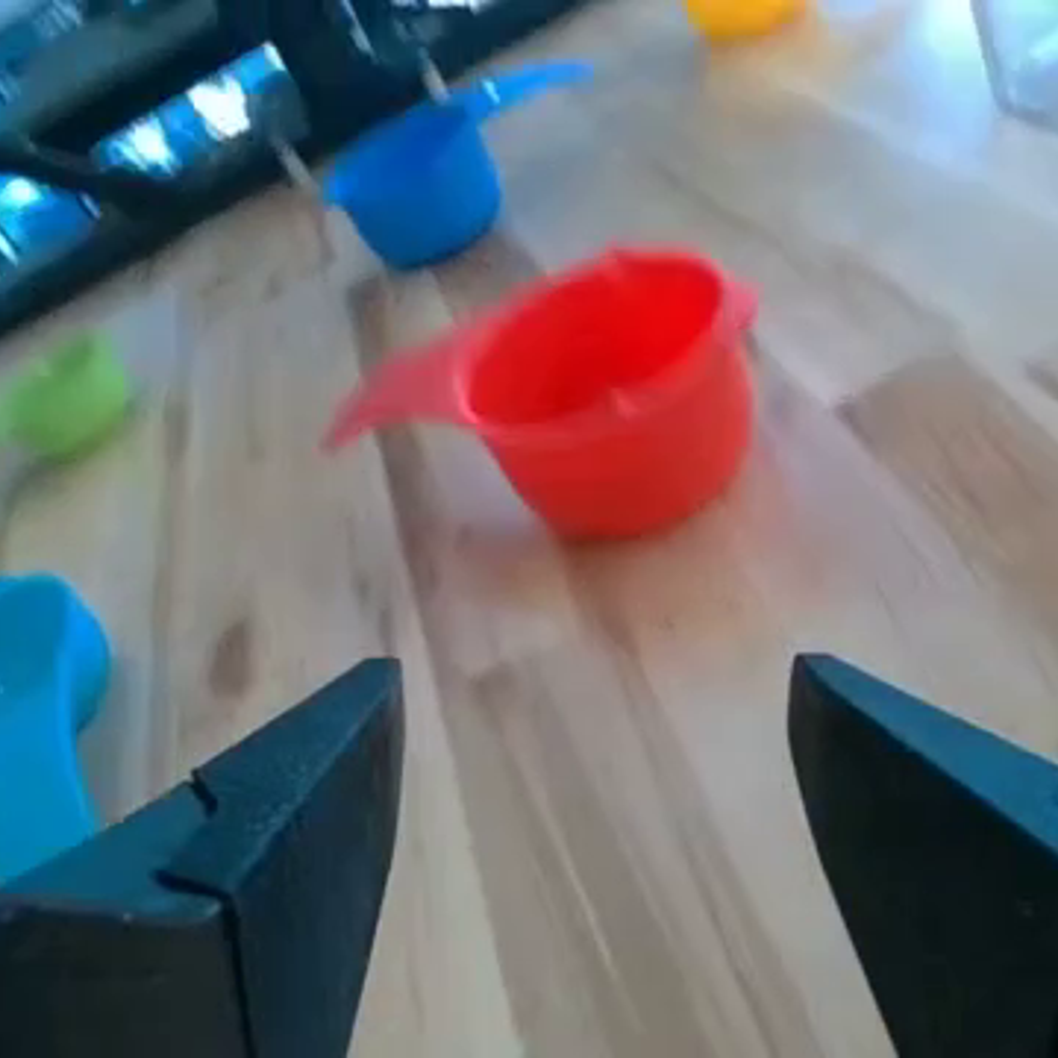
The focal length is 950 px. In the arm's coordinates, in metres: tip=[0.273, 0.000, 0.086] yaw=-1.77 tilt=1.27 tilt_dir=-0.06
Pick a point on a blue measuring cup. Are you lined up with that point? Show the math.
Blue measuring cup: at (1, 650)
Spot straight below the gripper: (811, 1028)
Error right in the image ≈ -0.237 m
Error up in the image ≈ 0.154 m
Image right, in the arm's axes = (cos(yaw), sin(yaw)) = (cos(-1.77), sin(-1.77)) = (-0.198, -0.980)
Image up, in the arm's axes = (-sin(yaw), cos(yaw)) = (0.980, -0.198)
Move = error right × image right + error up × image up = -0.237 × (-0.198, -0.980) + 0.154 × (0.980, -0.198) = (0.198, 0.202) m
Target = tip + move = (0.273, 0.000) + (0.198, 0.202) = (0.471, 0.202) m
Length of the move = √(0.198² + 0.202²) = 0.283 m
Lined up (within 0.02 m)? 0.283 ≥ 0.02, so no
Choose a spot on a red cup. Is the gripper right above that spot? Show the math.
Red cup: at (627, 421)
Spot straight below the gripper: (811, 1028)
Error right in the image ≈ -0.003 m
Error up in the image ≈ 0.123 m
Image right, in the arm's axes = (cos(yaw), sin(yaw)) = (cos(-1.77), sin(-1.77)) = (-0.198, -0.980)
Image up, in the arm's axes = (-sin(yaw), cos(yaw)) = (0.980, -0.198)
Move = error right × image right + error up × image up = -0.003 × (-0.198, -0.980) + 0.123 × (0.980, -0.198) = (0.121, -0.021) m
Target = tip + move = (0.273, 0.000) + (0.121, -0.021) = (0.394, -0.021) m
Length of the move = √(0.121² + (-0.021)²) = 0.123 m
Lined up (within 0.02 m)? 0.123 ≥ 0.02, so no
